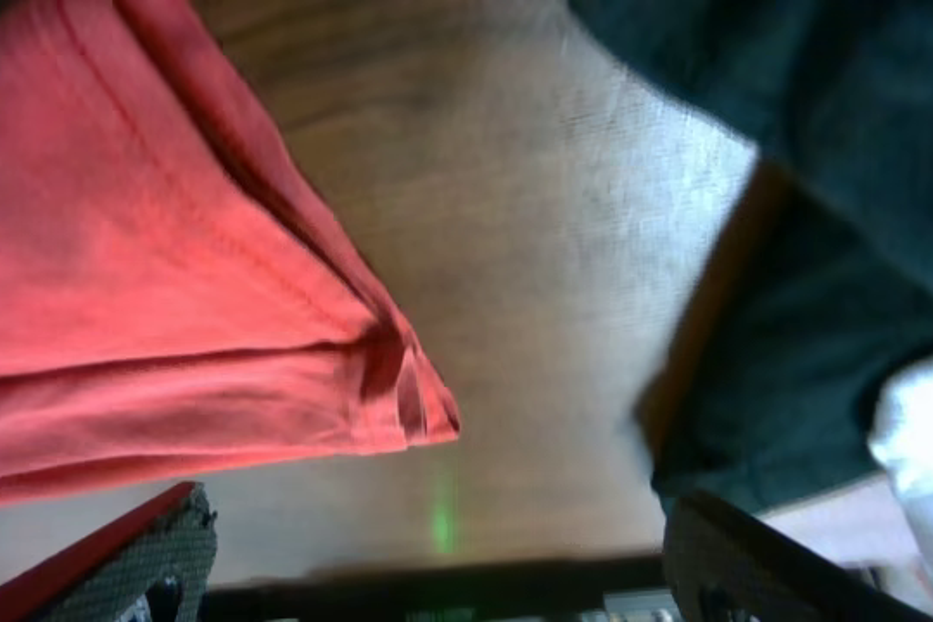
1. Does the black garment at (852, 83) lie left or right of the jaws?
right
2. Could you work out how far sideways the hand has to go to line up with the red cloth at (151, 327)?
left: 7.1 cm
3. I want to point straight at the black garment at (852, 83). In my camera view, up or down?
up
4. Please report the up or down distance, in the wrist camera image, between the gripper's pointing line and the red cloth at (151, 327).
up: 1.0 cm
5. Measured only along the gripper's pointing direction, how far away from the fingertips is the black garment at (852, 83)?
1.9 cm
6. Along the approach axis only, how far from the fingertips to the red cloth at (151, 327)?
5.1 cm
